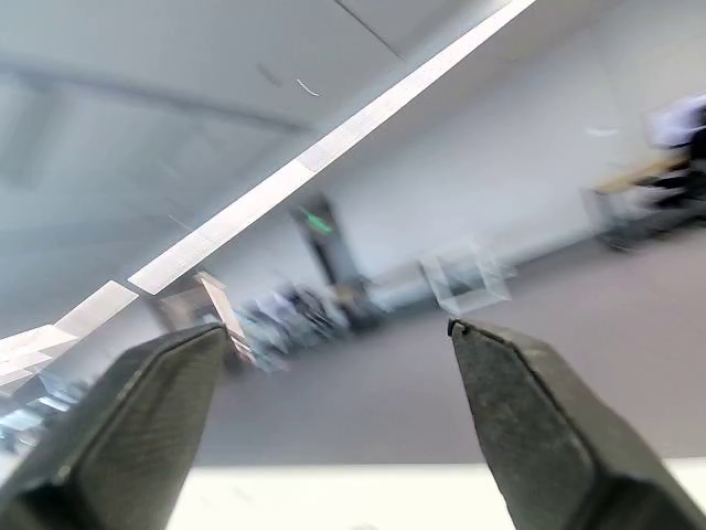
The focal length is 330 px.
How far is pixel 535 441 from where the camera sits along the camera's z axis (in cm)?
6.2

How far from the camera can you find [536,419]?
0.061m

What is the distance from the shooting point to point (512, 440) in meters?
0.068

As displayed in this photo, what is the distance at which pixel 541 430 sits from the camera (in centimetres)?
6.1

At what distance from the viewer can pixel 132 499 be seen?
0.212 ft

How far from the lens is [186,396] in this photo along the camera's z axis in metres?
0.076

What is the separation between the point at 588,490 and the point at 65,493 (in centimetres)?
7.9

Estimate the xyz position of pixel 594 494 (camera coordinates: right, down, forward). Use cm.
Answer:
(3.7, 3.1, 5.0)

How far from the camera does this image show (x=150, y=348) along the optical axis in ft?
0.239

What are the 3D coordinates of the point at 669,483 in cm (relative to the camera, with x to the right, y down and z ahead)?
(4.5, 2.7, 4.6)

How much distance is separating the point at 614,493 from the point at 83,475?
0.082 m

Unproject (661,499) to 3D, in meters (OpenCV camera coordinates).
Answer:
(0.043, 0.029, 0.045)

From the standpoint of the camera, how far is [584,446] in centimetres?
5.3

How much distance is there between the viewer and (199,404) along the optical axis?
0.082 meters
